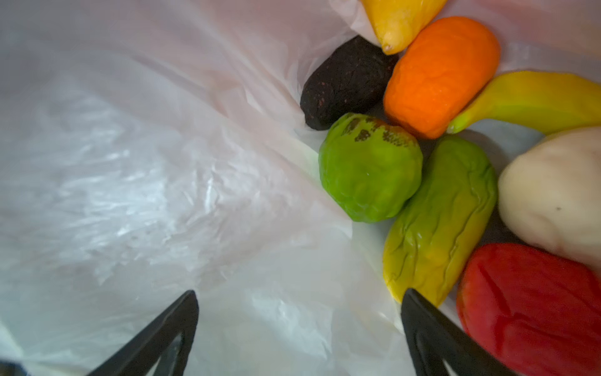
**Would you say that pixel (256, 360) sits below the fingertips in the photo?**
Yes.

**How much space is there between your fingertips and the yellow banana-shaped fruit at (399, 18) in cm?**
18 centimetres.

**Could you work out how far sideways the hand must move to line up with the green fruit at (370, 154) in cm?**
5 centimetres to the right.

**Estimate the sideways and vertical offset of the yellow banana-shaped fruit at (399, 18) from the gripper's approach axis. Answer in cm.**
7 centimetres to the right, 12 centimetres up.

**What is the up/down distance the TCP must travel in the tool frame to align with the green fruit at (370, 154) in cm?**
4 centimetres up.

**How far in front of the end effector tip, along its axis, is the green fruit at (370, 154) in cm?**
8 centimetres.

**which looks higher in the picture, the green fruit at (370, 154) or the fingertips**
The green fruit at (370, 154).

